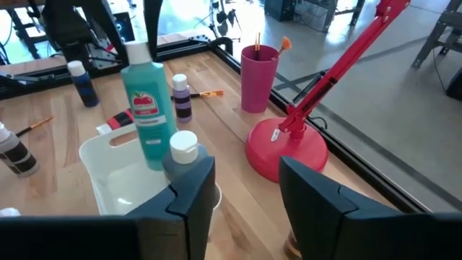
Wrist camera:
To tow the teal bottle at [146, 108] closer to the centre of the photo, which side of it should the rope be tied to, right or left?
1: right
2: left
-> 1
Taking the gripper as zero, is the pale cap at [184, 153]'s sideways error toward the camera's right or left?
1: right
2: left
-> 2
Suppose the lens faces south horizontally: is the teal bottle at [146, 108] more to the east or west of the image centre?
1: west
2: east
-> 2
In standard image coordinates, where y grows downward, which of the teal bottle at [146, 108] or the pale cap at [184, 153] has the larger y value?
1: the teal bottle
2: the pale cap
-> 2
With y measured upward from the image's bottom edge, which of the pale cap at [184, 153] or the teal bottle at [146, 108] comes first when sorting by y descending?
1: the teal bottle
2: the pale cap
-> 1
